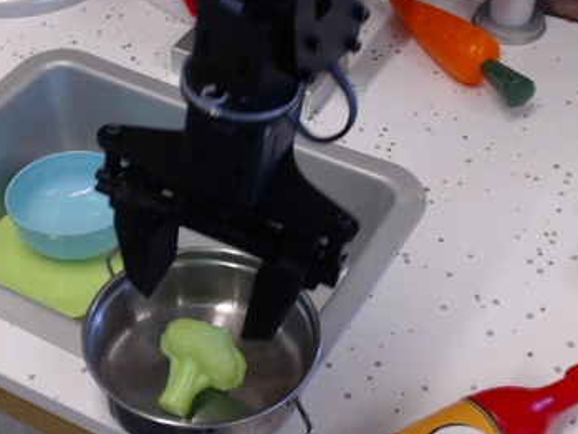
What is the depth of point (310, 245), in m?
0.359
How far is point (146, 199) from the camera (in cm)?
37.5
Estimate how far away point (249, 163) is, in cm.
33.7
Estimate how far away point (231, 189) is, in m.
0.349
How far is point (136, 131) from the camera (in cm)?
37.3
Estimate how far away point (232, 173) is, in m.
0.343
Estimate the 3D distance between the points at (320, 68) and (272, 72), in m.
0.017
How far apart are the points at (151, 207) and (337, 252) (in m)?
0.071
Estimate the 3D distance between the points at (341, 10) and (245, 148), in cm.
5.5
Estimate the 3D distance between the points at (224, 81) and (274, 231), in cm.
7.3
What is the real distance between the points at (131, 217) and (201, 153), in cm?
4.7
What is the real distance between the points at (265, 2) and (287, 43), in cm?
1.5
